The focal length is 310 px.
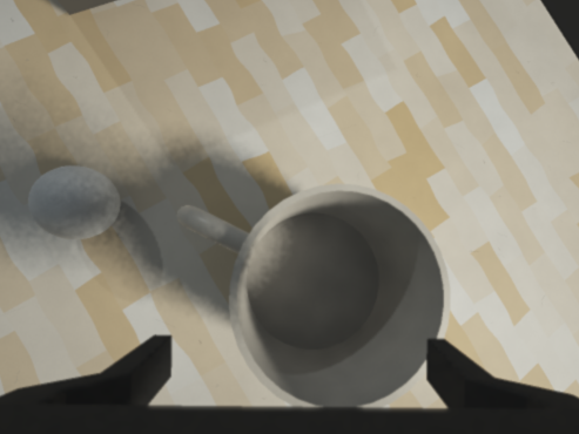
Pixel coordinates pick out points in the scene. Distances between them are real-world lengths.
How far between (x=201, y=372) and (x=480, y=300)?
0.190 m

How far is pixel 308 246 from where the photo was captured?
202 millimetres

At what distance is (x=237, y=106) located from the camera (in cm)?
21.2

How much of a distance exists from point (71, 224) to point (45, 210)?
0.040 ft

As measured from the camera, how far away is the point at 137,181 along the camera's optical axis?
20.1cm

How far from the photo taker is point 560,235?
222 mm

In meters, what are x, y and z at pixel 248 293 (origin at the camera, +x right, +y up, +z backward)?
(-0.025, -0.047, -0.195)

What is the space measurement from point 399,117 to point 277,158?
0.094 meters

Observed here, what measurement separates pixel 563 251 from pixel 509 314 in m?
0.066

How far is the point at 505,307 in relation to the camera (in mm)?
213

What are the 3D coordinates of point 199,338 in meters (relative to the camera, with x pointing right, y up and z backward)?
(-0.054, -0.073, -0.194)

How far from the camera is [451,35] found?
0.764 ft

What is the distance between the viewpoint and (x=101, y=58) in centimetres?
20.8

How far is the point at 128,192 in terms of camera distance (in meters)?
0.200
